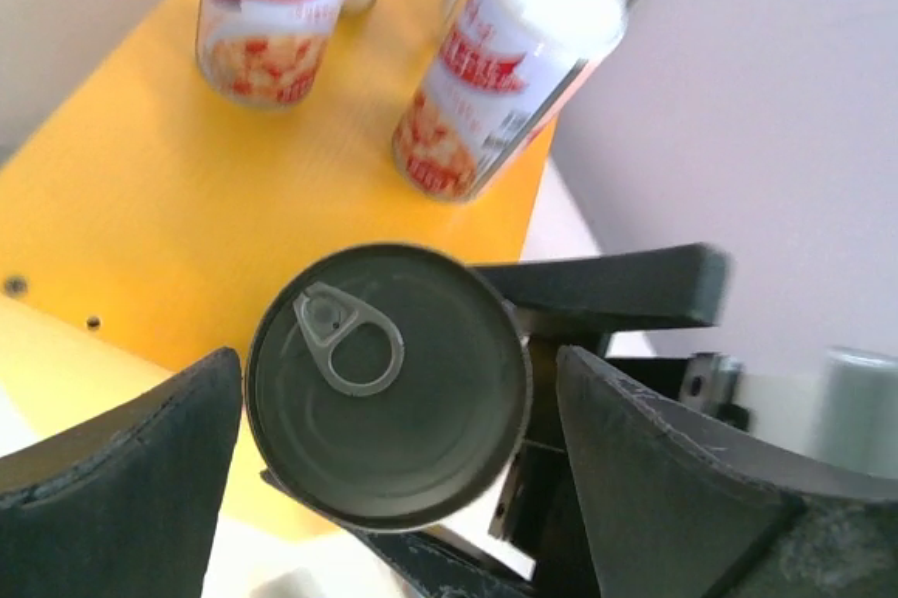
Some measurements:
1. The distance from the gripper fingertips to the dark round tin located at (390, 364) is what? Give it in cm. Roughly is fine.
1 cm
